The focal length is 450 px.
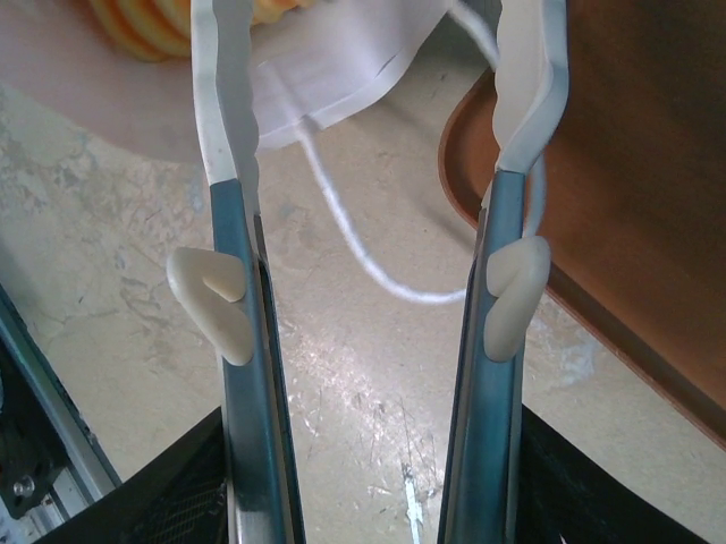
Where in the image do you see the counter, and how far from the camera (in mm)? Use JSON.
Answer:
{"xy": [342, 375], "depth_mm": 222}

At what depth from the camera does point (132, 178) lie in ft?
0.955

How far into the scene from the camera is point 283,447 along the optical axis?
77mm

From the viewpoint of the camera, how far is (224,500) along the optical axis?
0.268ft

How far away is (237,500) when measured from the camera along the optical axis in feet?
0.239

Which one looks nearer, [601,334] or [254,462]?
[254,462]

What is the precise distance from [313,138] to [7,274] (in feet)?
0.960

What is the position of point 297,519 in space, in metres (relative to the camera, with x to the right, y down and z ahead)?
(-0.011, 0.043, 0.076)

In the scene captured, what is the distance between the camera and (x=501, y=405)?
7.5 centimetres

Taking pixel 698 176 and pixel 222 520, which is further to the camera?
pixel 698 176

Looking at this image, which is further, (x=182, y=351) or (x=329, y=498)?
(x=182, y=351)

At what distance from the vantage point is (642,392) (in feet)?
0.551

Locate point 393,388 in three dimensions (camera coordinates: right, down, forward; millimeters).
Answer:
(14, 56, 210)

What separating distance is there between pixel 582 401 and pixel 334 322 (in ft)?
0.381

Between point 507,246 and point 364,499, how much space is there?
17.9 cm

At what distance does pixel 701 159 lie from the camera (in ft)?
0.522

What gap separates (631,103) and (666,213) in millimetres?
44

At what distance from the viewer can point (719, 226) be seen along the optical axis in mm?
157

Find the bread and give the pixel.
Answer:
(137, 27)
